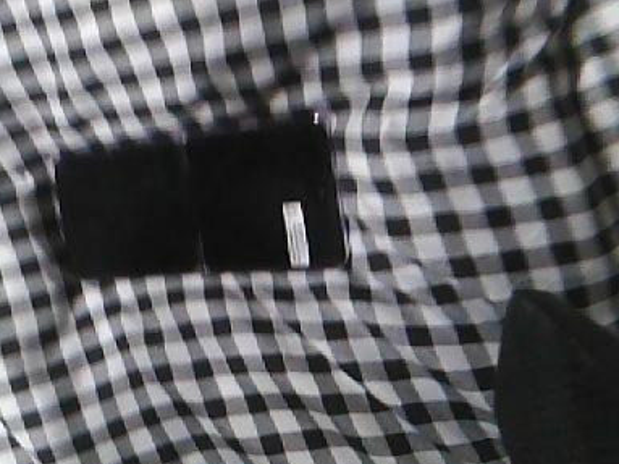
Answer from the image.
- the phone at (x=201, y=207) depth estimate (cm): 41.4
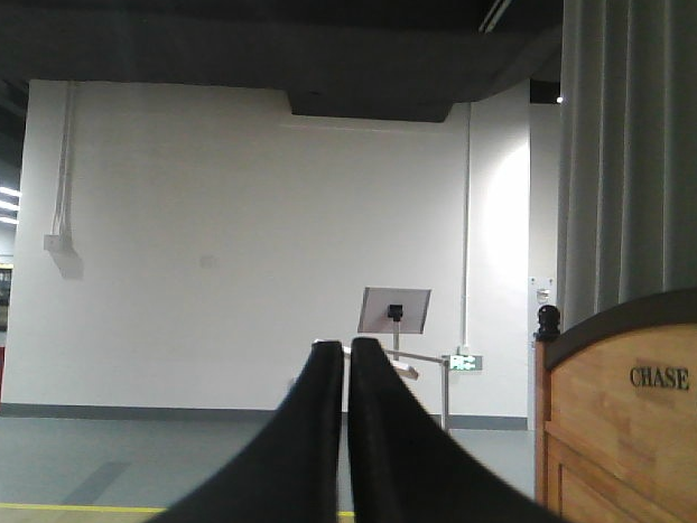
- point (x=610, y=220) depth estimate (cm): 129.3
